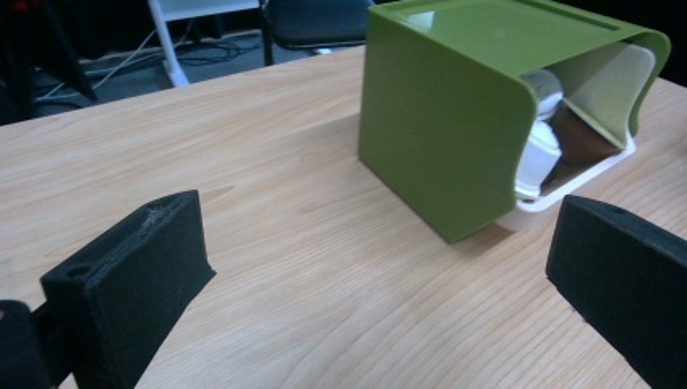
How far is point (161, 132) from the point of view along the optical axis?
34.5cm

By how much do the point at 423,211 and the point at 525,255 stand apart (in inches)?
3.08

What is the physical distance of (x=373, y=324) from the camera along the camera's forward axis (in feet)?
0.695

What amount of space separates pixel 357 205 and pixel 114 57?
200.6cm

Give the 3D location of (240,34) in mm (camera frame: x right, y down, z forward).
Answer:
(-599, -930, 2035)

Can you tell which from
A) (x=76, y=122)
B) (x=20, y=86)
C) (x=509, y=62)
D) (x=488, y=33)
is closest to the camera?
(x=509, y=62)

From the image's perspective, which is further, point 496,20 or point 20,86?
point 20,86

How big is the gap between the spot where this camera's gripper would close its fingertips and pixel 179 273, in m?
0.059

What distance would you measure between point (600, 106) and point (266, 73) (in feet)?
1.149

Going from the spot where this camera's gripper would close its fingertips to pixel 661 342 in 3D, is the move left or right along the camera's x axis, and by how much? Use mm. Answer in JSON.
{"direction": "right", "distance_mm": 42}

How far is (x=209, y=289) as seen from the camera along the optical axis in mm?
225

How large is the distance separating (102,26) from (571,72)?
2.066 m

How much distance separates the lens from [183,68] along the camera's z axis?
1723mm

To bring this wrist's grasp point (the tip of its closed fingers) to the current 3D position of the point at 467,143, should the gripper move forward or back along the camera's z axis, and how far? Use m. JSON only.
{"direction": "forward", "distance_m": 0.093}

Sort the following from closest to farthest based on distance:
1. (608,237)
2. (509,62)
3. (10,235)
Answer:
(608,237)
(509,62)
(10,235)

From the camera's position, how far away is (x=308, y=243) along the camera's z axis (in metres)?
0.253

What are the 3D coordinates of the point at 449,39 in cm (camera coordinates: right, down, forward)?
(6.0, -8.8, 20.0)

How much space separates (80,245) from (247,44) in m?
1.944

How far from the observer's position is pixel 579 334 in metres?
0.210

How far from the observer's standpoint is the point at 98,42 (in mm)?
1705

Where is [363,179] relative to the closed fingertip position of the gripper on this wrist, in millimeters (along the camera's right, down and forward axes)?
(8, -21, 191)

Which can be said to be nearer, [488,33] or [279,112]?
[488,33]

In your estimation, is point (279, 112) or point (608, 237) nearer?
point (608, 237)

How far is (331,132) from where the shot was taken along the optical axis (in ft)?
1.157

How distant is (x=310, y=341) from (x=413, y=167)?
0.450 feet

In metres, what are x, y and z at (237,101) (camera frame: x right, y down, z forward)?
(-0.118, -0.104, 0.391)

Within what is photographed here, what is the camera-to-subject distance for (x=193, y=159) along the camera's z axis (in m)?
0.316
